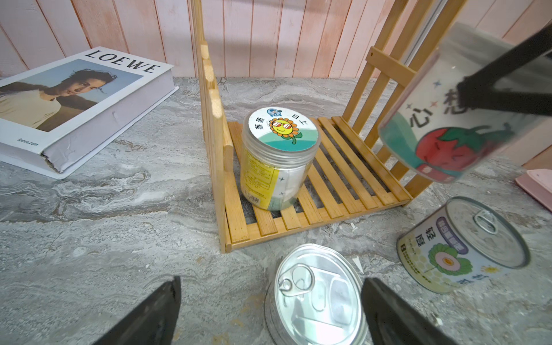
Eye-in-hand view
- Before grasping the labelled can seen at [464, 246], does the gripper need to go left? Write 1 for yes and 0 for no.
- 0
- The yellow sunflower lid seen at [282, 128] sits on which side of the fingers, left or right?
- right
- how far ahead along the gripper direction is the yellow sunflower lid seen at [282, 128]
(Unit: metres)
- approx. 0.136 m
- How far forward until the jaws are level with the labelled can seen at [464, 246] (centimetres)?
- approx. 7.2 cm
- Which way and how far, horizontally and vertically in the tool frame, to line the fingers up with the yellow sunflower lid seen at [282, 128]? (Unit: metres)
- right by 0.012 m, up by 0.039 m
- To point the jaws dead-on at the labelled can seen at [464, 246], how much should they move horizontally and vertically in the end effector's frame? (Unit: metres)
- right by 0.182 m, down by 0.049 m
